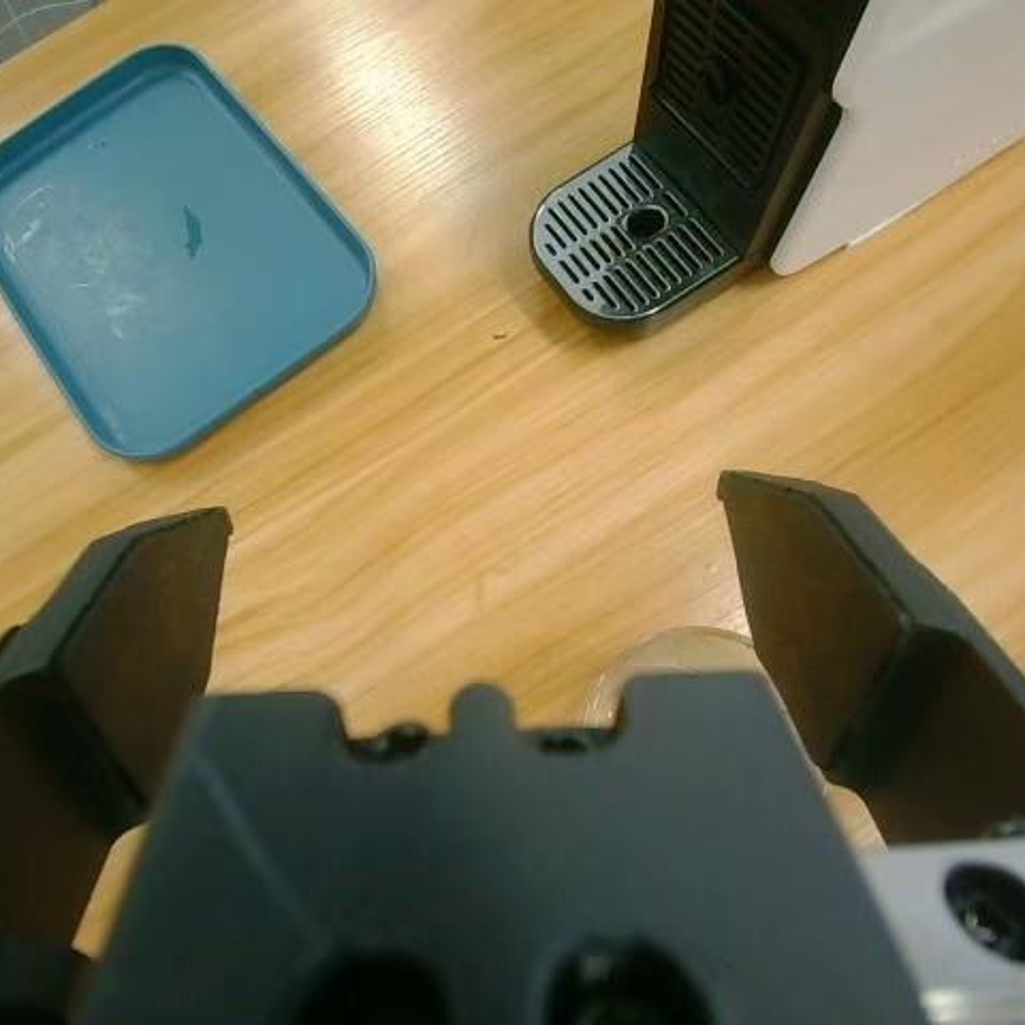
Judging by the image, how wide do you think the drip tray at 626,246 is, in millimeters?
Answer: 76 mm
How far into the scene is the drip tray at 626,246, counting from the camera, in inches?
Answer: 11.8 in
